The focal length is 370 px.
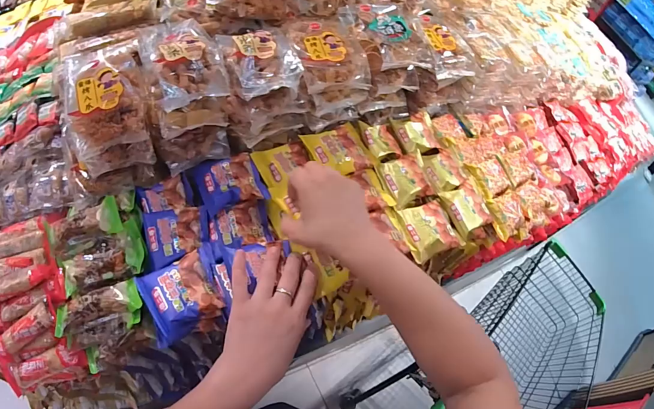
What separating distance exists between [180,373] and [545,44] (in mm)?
1026

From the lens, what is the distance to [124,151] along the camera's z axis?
0.409 m

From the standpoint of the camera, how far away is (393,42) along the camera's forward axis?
0.506 metres

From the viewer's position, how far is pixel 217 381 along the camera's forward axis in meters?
0.323

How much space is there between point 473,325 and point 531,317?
44.58 inches

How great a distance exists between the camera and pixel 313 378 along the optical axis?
4.663 feet

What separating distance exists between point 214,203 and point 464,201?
1.207ft

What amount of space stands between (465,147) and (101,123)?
56.6 cm

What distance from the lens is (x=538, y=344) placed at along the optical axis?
119.8 centimetres

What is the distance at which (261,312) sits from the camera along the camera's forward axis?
0.367 meters

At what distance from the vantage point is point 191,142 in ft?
1.559

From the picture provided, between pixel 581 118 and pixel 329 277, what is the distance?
93.7 cm

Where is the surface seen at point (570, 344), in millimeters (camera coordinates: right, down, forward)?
(913, 483, 1073)

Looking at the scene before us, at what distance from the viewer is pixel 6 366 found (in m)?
0.292

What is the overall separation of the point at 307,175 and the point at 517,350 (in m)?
1.226

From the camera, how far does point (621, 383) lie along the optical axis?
1172 mm

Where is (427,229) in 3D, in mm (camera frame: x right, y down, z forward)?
(143, 33, 511)

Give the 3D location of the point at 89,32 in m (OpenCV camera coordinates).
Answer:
(-0.356, -0.277, 0.433)
